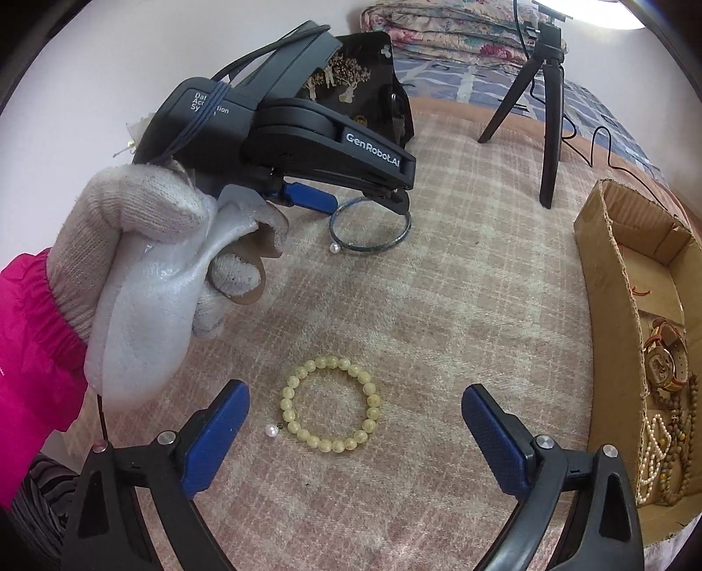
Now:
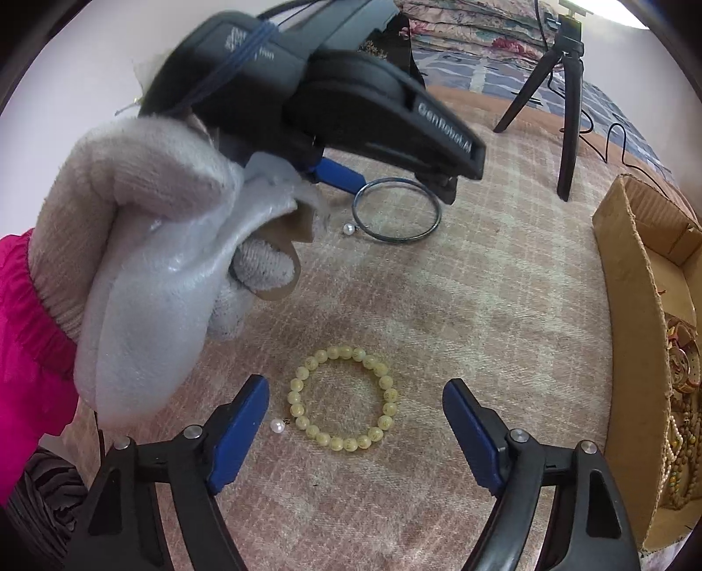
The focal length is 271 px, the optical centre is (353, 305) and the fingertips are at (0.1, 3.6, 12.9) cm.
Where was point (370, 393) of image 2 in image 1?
[355, 399]
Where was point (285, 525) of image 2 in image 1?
[280, 522]
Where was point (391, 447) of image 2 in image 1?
[375, 449]
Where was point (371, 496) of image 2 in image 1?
[358, 494]
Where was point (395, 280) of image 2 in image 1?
[377, 294]
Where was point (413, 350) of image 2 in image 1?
[394, 358]
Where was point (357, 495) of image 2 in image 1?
[345, 493]
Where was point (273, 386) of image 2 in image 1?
[267, 394]
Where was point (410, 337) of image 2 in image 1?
[392, 347]
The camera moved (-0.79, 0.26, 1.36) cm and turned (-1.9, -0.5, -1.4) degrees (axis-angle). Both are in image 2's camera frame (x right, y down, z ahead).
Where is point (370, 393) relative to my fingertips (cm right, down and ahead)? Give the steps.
Match in image 1: (355, 399)
Lens distortion: small
With the camera's turn undone = (355, 399) rotated by (1.9, 0.5, 1.4) degrees = (355, 389)
Parallax in x = 355 - 370 = -15 px
Pixels from centre = 355 - 353 = 2 px
Depth = (focal length * move right - pixels from centre * move ahead) / parallax = (271 * (-0.79) - 2 * 1.36) / (-15) = (-214.09 - 2.72) / (-15) = -216.81 / (-15) = 14.5 cm
Right of the camera: about 1.0 cm
Down from the camera: about 4.9 cm
From the fingertips = (right, down, depth) - fingertips = (1.0, 4.9, 14.5) - (0.1, 3.6, 12.9) = (0.9, 1.3, 1.6) cm
Between the fingers? maybe
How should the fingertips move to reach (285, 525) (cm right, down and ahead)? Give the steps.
Match in image 1: (280, 522)
Lens distortion: too large to triangulate
Depth: about 11.2 cm
Right of the camera: about -3.8 cm
Down from the camera: about 12.5 cm
From the fingertips = (right, down, depth) - fingertips = (-3.8, 12.5, 11.2) - (0.1, 3.6, 12.9) = (-3.9, 8.9, -1.7) cm
Between the fingers? no
